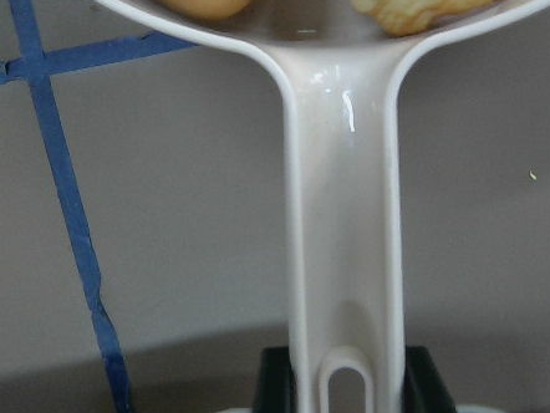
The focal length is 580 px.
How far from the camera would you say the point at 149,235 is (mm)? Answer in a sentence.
In this image, the depth of the point at 149,235 is roughly 267 millimeters.
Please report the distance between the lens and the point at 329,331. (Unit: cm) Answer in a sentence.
The distance between the lens and the point at 329,331 is 15.7 centimeters.
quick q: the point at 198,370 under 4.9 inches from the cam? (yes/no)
No.
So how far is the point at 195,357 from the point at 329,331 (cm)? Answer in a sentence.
A straight line from the point at 195,357 to the point at 329,331 would be 13.8 centimeters long.
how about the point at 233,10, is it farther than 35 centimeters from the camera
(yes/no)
No.
